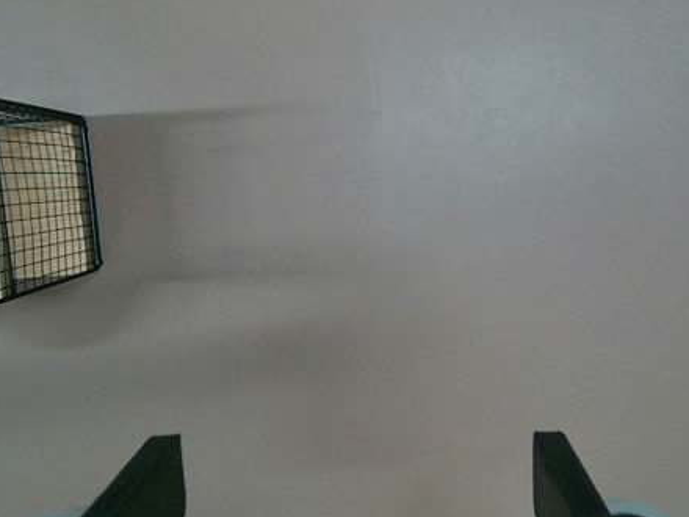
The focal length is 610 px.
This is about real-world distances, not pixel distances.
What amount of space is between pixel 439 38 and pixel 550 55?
4.43 inches

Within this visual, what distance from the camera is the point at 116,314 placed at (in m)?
0.656

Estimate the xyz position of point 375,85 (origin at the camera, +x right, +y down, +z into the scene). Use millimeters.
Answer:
(31, -173, 598)

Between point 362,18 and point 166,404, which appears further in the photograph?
point 166,404

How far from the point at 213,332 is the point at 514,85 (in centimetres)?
39.9

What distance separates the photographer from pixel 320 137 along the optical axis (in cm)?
61.0

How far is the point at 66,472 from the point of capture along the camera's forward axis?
0.688 meters

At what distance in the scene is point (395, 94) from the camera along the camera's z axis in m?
0.597

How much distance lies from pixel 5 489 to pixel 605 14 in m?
0.801

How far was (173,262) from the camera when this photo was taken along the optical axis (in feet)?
2.109

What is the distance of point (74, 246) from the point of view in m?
0.606

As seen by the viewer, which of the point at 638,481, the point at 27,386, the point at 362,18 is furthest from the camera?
the point at 27,386

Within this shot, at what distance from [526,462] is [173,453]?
57.1 cm

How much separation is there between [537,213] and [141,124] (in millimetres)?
412

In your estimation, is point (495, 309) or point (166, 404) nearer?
point (495, 309)

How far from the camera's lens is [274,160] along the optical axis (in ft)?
2.027

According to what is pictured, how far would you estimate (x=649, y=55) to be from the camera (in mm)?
569

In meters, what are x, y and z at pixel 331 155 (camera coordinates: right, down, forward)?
(-0.013, -0.104, 0.612)

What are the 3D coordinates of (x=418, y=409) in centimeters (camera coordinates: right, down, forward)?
(7.9, 15.9, 64.4)

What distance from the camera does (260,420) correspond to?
66.1cm

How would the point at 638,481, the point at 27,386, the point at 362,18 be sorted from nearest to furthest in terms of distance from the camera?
the point at 362,18 < the point at 638,481 < the point at 27,386

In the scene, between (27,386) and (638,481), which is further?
(27,386)

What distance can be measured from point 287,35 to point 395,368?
1.172 ft
